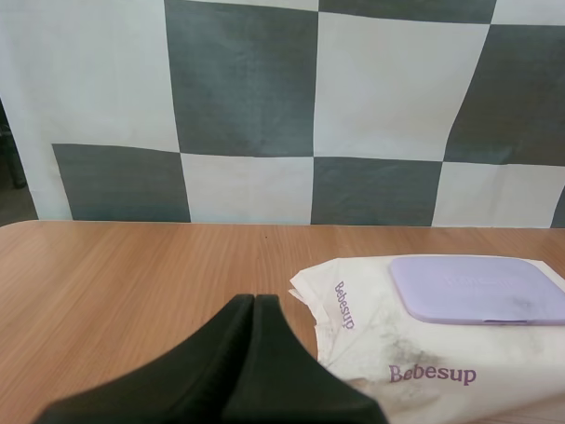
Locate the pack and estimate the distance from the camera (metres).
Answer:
(428, 364), 0.197 metres

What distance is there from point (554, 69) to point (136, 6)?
0.405 m

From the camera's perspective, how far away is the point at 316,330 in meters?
0.250

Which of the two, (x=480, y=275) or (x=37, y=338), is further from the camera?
(x=37, y=338)

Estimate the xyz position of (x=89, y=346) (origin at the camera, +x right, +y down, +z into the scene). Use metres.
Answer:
(-0.154, 0.108, 0.293)

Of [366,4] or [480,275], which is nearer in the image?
[480,275]

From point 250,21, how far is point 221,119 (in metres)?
0.103

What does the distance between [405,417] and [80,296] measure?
0.984 feet

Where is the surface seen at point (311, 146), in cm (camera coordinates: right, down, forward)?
(3.4, -7.5, 41.8)

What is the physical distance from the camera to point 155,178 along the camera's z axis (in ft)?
1.431

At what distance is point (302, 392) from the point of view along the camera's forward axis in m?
0.061

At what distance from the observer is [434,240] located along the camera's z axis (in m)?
0.426

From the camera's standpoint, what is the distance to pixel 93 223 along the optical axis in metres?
0.465

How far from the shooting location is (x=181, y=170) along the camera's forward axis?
1.410 ft

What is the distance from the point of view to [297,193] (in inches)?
17.36

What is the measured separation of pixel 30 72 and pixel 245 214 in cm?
27.3

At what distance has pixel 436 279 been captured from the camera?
0.240 m

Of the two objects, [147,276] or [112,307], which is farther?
[147,276]
